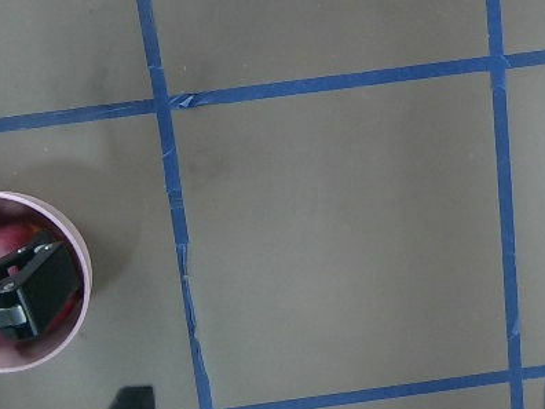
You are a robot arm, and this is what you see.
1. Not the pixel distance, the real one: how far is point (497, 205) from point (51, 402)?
I'd say 36.3 cm.
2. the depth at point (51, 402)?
Approximately 49.5 cm.
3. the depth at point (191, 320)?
It's 48.1 cm away.
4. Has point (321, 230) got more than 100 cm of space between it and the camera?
no
